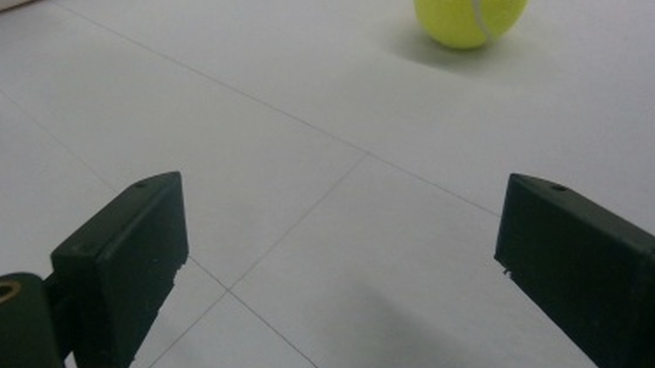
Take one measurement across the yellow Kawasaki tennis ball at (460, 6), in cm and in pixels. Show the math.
Real size: about 6.0 cm
Opposite edges: (415, 6), (524, 6)
Size in the image = 524 - 415 = 109 px
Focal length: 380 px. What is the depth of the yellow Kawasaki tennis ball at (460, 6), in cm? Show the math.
Depth = focal length * real size / size in the image = 380 * 6.0 / 109 = 20.9 cm
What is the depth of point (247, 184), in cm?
17.8
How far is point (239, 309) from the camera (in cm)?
13.5
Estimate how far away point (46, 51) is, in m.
0.280
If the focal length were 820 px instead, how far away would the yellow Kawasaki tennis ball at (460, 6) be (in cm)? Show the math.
Depth = focal length * real size / size in the image = 820 * 6.0 / 109 = 45.1 cm
